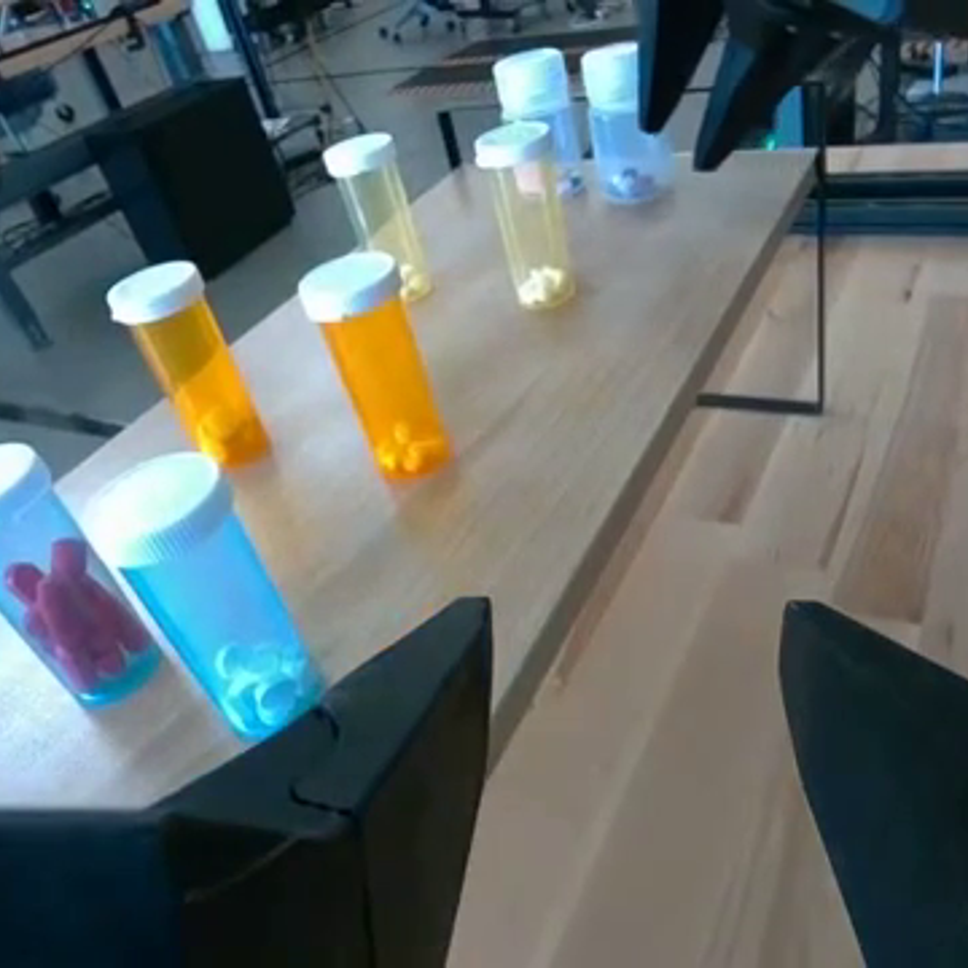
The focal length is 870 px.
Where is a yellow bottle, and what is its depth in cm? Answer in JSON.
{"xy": [157, 305], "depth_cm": 25.3}
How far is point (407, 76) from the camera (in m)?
4.466
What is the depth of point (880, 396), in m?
0.499
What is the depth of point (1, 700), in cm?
22.2
